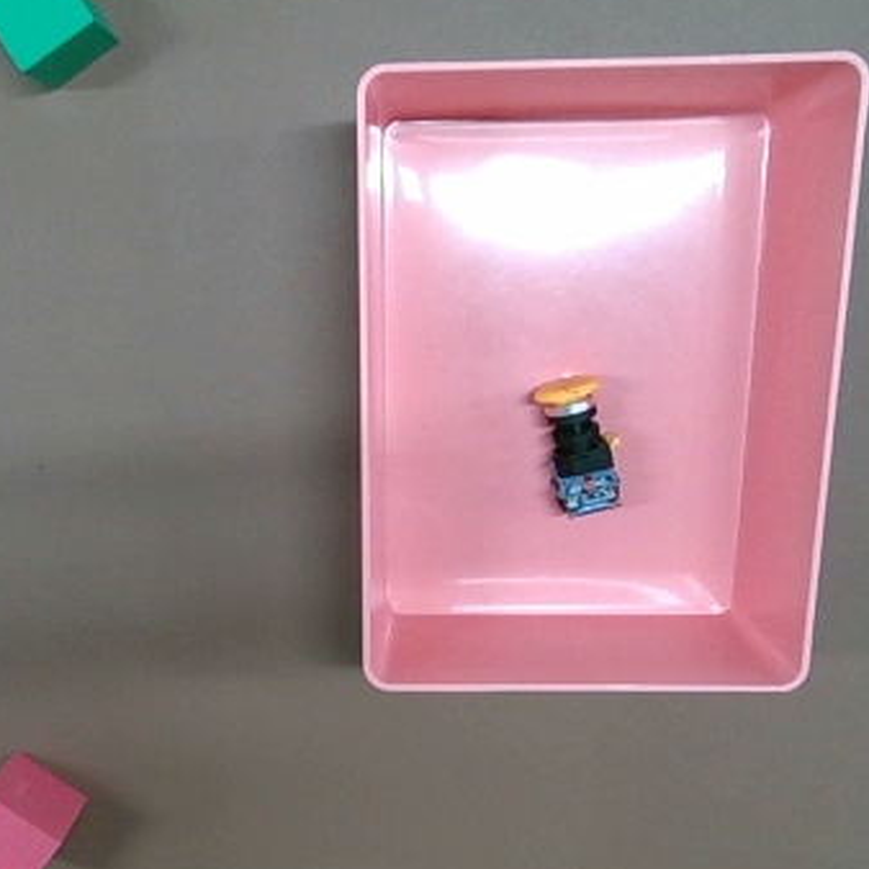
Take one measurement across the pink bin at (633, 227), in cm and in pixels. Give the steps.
Real size ≈ 32.5 cm
Edge pixels: (613, 60), (613, 687)
Size in pixels = 687 - 60 = 627 px
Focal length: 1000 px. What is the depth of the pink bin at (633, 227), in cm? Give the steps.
Depth = focal length · real size / size in pixels = 1000 · 32.5 / 627 = 51.8 cm
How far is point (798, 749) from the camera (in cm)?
65.3
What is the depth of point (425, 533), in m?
0.630
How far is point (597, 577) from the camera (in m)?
0.630
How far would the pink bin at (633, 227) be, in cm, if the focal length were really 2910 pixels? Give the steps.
Depth = focal length · real size / size in pixels = 2910 · 32.5 / 627 = 150.8 cm
